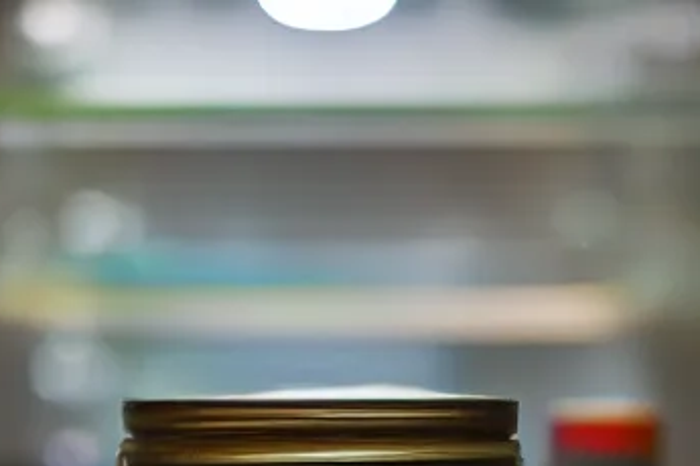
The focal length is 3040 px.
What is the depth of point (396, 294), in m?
0.817
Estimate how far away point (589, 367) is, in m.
0.818
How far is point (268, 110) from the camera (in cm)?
80.5
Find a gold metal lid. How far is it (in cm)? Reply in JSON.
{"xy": [321, 438], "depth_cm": 59.2}
